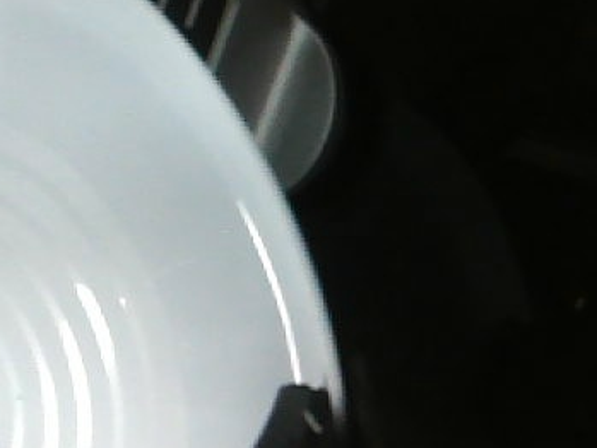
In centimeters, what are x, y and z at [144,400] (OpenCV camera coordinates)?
(-2.6, 3.0, 14.4)

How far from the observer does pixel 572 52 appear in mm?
155

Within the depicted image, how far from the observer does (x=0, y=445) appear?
0.506ft

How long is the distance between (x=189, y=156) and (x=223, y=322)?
0.088 feet

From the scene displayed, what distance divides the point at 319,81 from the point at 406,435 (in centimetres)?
8.2

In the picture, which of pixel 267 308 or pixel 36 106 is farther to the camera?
pixel 36 106

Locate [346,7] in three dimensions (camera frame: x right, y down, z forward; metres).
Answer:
(0.010, -0.045, 0.176)

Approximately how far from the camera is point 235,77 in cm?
15.1

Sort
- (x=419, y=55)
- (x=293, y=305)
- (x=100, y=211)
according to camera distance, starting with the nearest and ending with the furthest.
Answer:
(x=293, y=305)
(x=100, y=211)
(x=419, y=55)

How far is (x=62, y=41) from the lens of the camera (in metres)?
0.14

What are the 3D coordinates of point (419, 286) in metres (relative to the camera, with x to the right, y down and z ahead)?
(0.024, 0.012, 0.166)

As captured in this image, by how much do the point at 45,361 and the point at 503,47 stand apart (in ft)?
0.34

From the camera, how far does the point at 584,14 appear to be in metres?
0.15

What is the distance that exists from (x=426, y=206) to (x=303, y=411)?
7.0cm

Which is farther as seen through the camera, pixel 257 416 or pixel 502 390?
pixel 502 390

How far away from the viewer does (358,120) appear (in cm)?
17.4

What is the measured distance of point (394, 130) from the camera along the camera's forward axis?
17.0 centimetres

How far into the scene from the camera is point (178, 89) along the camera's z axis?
13.2 cm

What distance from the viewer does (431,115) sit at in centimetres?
16.7

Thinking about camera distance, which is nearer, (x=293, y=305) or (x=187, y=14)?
(x=293, y=305)

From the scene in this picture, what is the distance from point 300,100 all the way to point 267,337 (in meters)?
0.05

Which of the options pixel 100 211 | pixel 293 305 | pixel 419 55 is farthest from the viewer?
pixel 419 55

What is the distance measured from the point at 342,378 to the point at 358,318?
0.192ft
